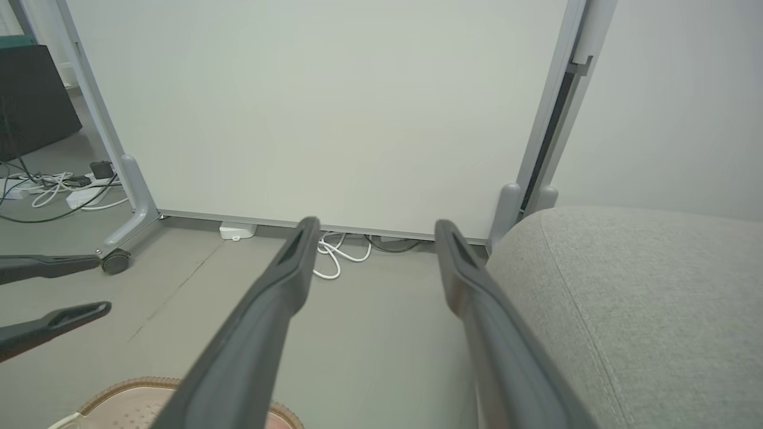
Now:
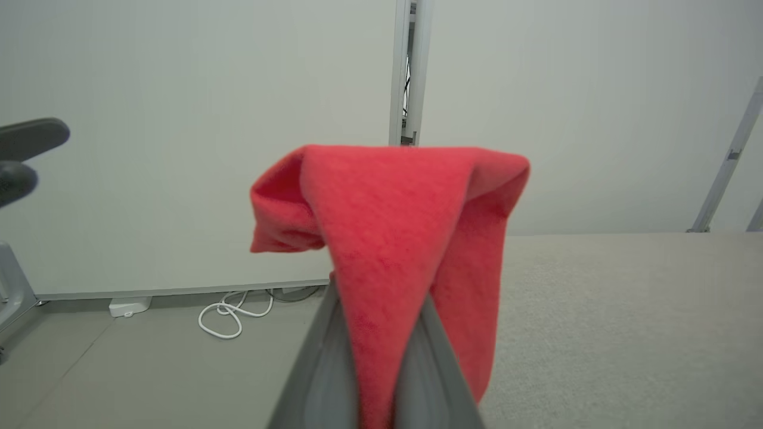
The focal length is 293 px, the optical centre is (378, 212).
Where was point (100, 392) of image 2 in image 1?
[208, 311]
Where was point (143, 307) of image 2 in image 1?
[249, 234]
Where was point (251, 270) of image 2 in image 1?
[355, 212]
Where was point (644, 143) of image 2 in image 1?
out of view
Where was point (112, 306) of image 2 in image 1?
[222, 228]
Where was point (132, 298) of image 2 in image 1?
[239, 224]
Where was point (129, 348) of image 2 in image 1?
[236, 271]
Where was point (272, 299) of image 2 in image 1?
[370, 246]
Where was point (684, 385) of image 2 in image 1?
out of view
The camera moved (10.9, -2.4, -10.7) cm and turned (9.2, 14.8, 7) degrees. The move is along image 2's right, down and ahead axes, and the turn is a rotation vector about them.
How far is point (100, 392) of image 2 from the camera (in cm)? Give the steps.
In image 1: (208, 311)
Lens distortion: too large to triangulate
Estimated depth ≈ 58.3 cm
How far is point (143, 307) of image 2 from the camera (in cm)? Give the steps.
In image 1: (249, 234)
Lens distortion: small
Corrected for the turn = (249, 234) rotated by (-9.2, -14.8, -7) degrees = (146, 315)
Disparity in y = 315 - 307 = 8 px, too small to triangulate
Estimated depth ≈ 80.8 cm
